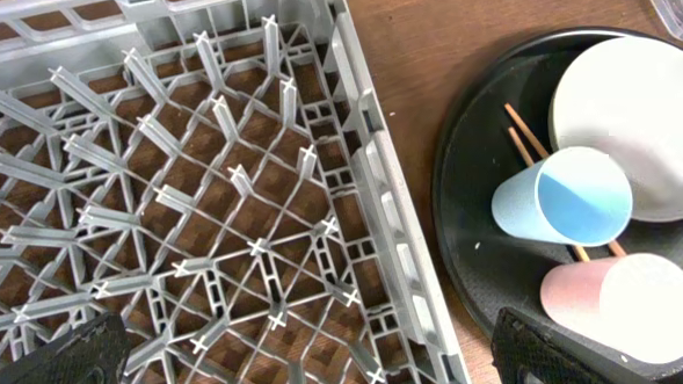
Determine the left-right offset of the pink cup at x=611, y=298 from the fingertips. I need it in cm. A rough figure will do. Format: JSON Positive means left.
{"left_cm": -22}
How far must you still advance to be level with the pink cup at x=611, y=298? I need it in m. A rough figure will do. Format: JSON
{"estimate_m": 0.14}
